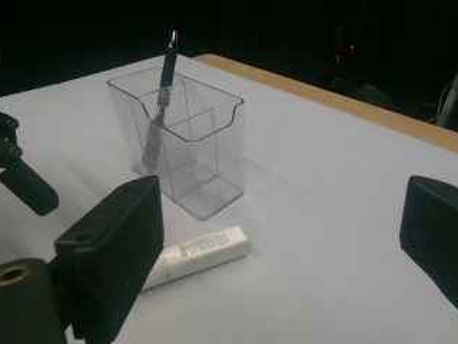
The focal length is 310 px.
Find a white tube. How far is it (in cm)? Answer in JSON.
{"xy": [189, 257], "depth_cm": 23.1}
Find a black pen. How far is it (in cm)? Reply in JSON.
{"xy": [153, 135], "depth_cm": 27.0}
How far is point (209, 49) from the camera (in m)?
1.363
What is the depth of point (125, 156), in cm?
37.2
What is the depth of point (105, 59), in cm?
94.6
